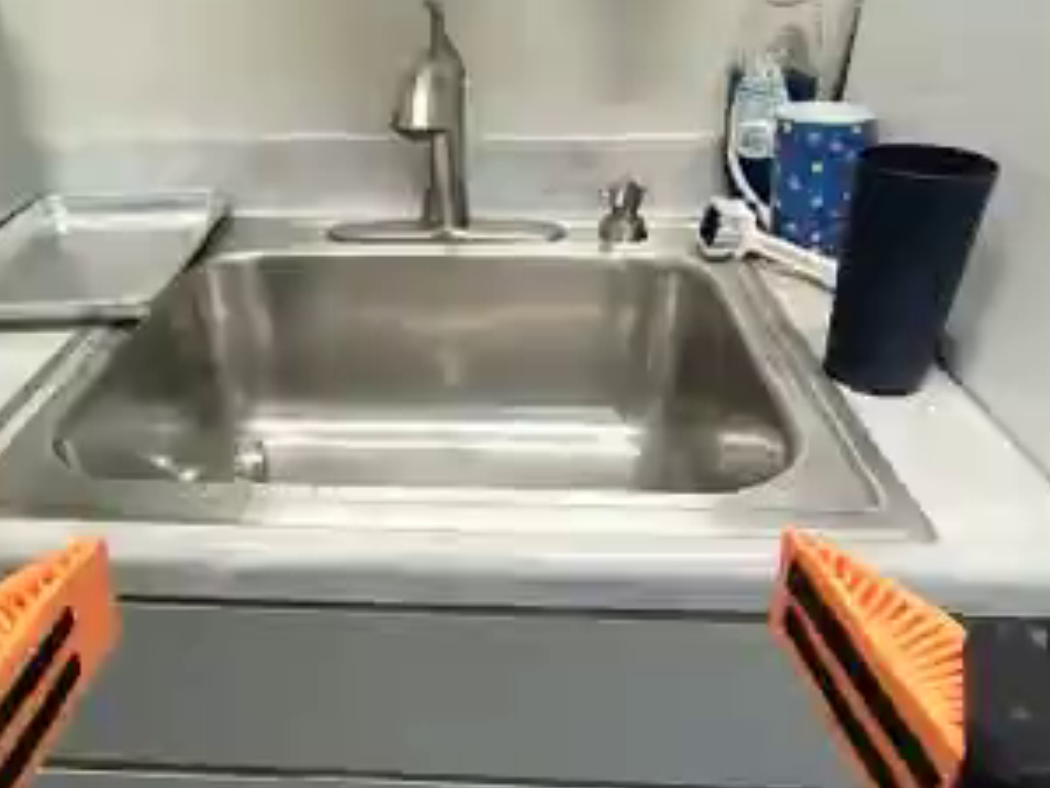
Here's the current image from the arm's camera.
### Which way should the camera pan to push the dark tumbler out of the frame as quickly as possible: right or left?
left

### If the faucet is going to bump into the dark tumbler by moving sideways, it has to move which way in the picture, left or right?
right

